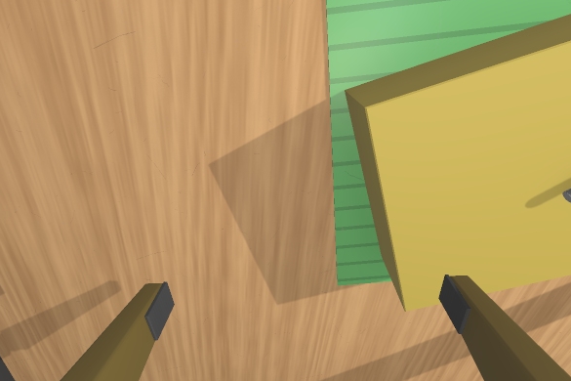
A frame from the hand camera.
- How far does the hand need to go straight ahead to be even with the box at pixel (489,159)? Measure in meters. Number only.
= 0.079
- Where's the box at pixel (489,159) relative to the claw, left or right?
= right
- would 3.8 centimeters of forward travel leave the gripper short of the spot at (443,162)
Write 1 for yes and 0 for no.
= 1
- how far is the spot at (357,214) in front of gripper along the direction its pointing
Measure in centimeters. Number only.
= 14.8
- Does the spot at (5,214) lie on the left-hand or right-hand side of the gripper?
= left
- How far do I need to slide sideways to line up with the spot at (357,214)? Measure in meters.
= right by 0.052
